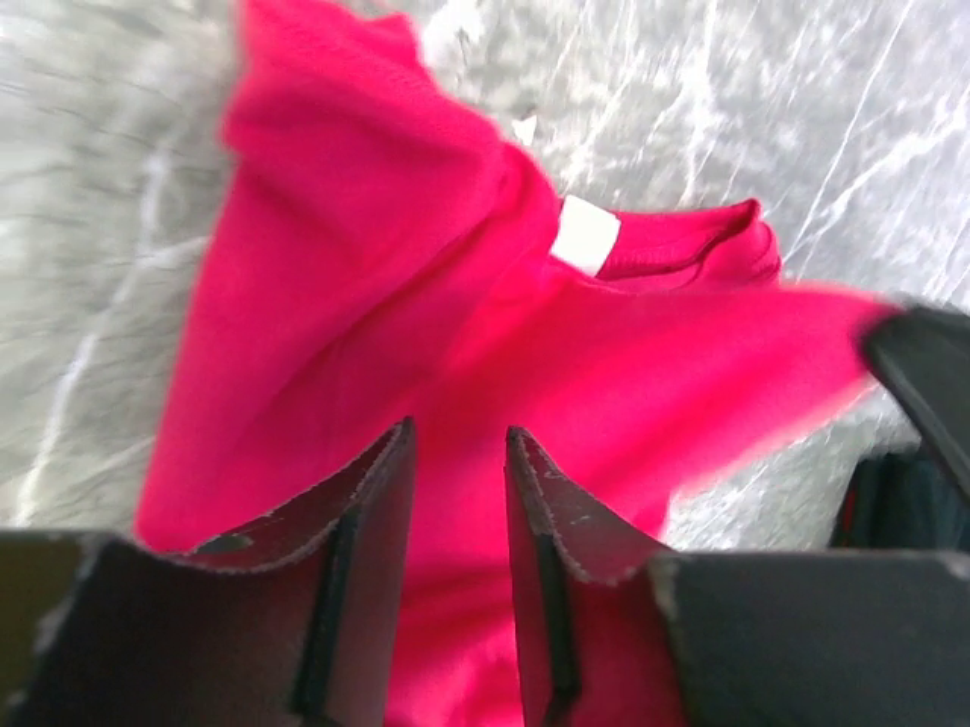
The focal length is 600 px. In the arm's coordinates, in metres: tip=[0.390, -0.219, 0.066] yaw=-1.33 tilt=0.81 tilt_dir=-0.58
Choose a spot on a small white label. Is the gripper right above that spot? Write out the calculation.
Small white label: at (587, 235)
Where the gripper would land: (386, 389)
Error right in the image ~ 0.080 m
Error up in the image ~ 0.039 m
Image right, in the arm's axes = (cos(yaw), sin(yaw)) = (cos(-1.33), sin(-1.33)) = (0.238, -0.971)
Image up, in the arm's axes = (-sin(yaw), cos(yaw)) = (0.971, 0.238)
Move = error right * image right + error up * image up = 0.080 * (0.238, -0.971) + 0.039 * (0.971, 0.238) = (0.057, -0.068) m
Target = tip + move = (0.390, -0.219) + (0.057, -0.068) = (0.447, -0.287) m
Distance to move = sqrt(0.057**2 + (-0.068)**2) = 0.089 m
Lined up (within 0.02 m)? 0.089 >= 0.02, so no
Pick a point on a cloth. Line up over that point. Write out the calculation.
Cloth: at (382, 283)
Where the gripper would land: (386, 389)
Error right in the image ~ -0.003 m
Error up in the image ~ 0.034 m
Image right, in the arm's axes = (cos(yaw), sin(yaw)) = (cos(-1.33), sin(-1.33)) = (0.238, -0.971)
Image up, in the arm's axes = (-sin(yaw), cos(yaw)) = (0.971, 0.238)
Move = error right * image right + error up * image up = -0.003 * (0.238, -0.971) + 0.034 * (0.971, 0.238) = (0.032, 0.011) m
Target = tip + move = (0.390, -0.219) + (0.032, 0.011) = (0.422, -0.208) m
Distance to move = sqrt(0.032**2 + 0.011**2) = 0.034 m
Lined up already (within 0.02 m)? 0.034 >= 0.02, so no
